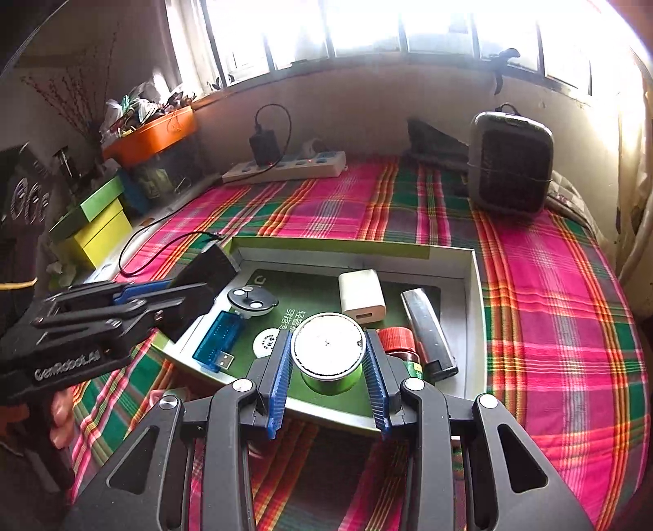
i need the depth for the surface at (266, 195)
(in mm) 412 millimetres
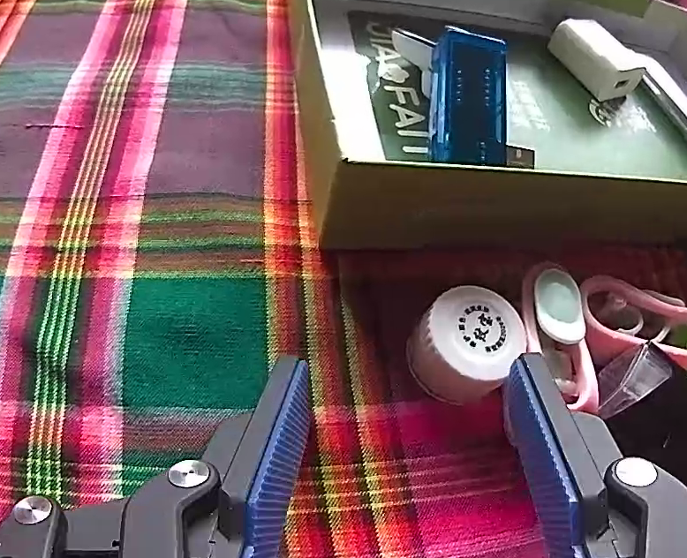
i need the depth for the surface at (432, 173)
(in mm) 132 millimetres
